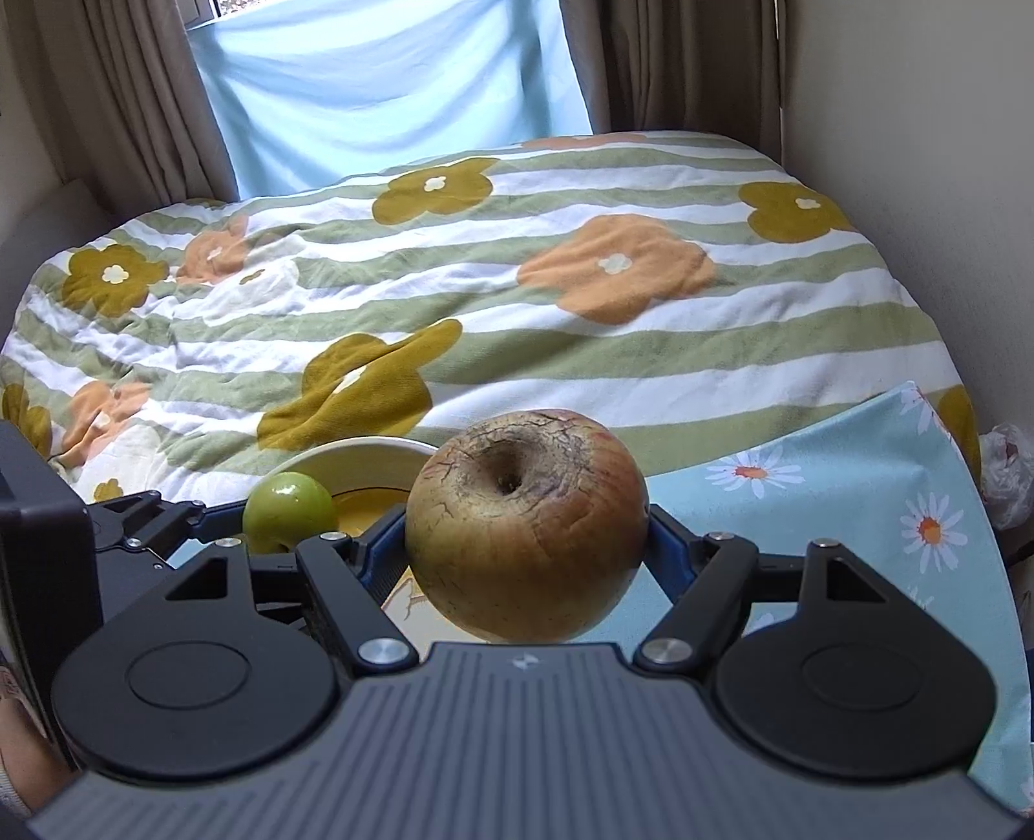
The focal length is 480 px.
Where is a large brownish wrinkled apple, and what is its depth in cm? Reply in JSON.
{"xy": [527, 523], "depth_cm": 10.1}
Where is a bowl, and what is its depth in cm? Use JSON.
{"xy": [362, 452], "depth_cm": 27.0}
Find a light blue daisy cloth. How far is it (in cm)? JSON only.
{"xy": [840, 478], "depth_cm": 24.5}
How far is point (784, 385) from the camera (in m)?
0.496
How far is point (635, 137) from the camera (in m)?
1.020
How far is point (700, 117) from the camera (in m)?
1.102
